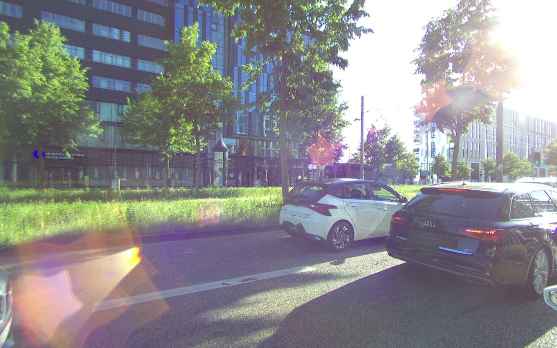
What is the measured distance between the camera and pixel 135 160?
131 ft

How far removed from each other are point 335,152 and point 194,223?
33723 millimetres

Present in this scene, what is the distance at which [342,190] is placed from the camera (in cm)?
720

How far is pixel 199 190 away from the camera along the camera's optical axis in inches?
734

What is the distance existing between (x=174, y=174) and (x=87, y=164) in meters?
10.8

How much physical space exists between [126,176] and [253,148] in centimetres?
1985

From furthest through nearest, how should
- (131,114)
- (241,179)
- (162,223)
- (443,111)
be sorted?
(241,179) → (131,114) → (443,111) → (162,223)

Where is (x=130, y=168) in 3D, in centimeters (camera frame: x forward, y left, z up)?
(3943, 2066, 104)

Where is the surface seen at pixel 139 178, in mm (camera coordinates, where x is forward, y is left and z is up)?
(40150, 19886, -343)

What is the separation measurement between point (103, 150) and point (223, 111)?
88.9 ft

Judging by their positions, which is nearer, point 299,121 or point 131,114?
point 299,121

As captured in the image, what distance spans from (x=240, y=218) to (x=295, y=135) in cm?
1519

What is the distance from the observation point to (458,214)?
3.77 meters

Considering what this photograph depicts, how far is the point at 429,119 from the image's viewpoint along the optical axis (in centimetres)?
1353

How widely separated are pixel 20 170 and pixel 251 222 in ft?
141

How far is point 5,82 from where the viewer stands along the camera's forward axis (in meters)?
13.5

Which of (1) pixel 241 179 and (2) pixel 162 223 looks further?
(1) pixel 241 179

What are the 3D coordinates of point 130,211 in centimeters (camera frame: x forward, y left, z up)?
(654, 345, -79)

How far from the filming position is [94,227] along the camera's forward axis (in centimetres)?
602

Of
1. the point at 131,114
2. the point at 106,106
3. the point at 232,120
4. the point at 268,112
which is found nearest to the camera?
the point at 268,112

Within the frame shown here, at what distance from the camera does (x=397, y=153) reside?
92.8ft

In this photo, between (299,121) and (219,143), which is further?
(219,143)

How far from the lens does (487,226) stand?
3.51 m
